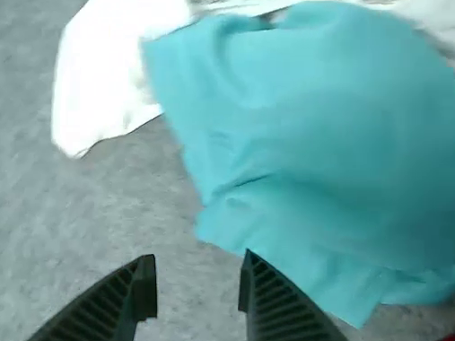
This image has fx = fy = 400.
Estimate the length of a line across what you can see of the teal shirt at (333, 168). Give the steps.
Physical size ≈ 17.4 cm
Opposite edges: (286, 14), (376, 305)
Size in pixels = sqrt((376 - 286)^2 + (305 - 14)^2) = 305 px
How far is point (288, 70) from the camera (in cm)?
18.8
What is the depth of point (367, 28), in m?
0.178
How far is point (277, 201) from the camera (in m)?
0.219
